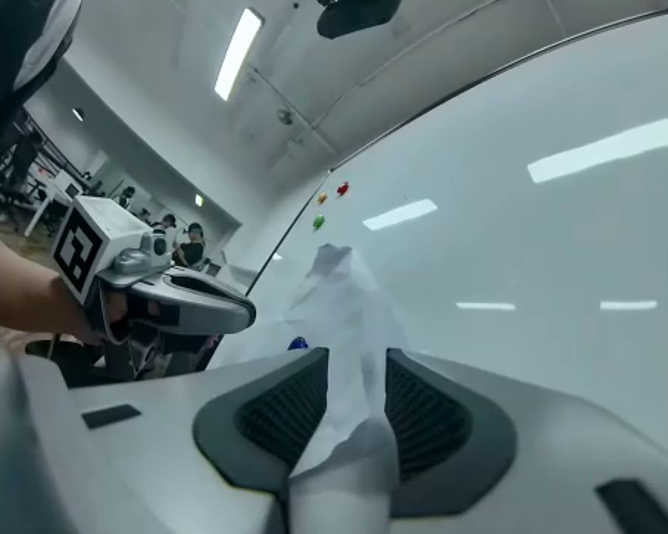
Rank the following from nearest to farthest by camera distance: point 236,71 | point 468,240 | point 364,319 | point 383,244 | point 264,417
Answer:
point 264,417, point 468,240, point 364,319, point 383,244, point 236,71

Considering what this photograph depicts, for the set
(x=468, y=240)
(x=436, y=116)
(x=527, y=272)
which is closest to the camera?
(x=527, y=272)

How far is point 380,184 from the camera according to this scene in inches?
11.97

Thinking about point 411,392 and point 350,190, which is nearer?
point 411,392

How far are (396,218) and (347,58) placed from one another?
2108mm

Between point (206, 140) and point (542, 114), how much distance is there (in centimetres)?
387.4

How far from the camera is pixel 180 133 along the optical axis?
2639mm

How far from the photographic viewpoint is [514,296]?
0.094 m

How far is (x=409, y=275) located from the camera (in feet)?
0.541

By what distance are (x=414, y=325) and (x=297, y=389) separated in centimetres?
8.4

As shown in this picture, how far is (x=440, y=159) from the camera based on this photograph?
0.709 ft

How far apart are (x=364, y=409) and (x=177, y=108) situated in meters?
4.180

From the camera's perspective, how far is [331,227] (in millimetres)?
351

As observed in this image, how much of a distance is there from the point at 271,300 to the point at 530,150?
1.265 ft

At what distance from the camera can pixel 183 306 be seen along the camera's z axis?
156 millimetres

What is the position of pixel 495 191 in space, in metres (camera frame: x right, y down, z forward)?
(0.121, -0.055, 0.135)

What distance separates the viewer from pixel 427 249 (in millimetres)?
164

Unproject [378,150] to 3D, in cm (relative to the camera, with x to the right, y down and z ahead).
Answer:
(8.7, -23.5, 40.4)

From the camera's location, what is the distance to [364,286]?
19.3cm

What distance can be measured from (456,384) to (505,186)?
0.146 meters

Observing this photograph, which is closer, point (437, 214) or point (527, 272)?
point (527, 272)

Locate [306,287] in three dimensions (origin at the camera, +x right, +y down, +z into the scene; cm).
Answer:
(-3.3, 2.5, 27.0)

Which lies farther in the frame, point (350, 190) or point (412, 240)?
point (350, 190)
